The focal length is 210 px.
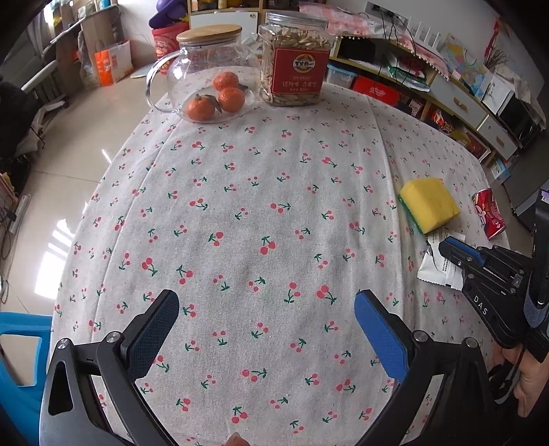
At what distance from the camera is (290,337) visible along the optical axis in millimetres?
150

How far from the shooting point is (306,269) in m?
0.17

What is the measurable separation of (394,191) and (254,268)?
185 millimetres

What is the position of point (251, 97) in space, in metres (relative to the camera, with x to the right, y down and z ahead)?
(-0.025, -0.204, 0.274)

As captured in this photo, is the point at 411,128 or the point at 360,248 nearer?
the point at 360,248

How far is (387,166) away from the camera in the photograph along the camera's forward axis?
0.23m

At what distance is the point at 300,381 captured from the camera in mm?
134

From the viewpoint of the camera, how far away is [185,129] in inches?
9.46

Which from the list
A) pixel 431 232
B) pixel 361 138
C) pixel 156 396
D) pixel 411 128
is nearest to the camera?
pixel 156 396

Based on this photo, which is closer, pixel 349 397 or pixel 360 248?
pixel 349 397

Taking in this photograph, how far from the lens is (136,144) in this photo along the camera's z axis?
0.776 feet

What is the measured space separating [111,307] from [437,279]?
33.1 cm

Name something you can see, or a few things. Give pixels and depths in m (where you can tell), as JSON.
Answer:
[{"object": "blue chair", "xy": [20, 325]}, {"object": "glass jug", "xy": [206, 75]}, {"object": "wrapper", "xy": [436, 271], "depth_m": 0.171}]

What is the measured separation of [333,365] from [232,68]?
35.1cm

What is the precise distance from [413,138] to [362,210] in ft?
0.78

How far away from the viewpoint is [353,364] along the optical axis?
0.460 ft

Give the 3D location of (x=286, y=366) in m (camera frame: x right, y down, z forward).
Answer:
(0.014, 0.105, 0.140)

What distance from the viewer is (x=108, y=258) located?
164mm
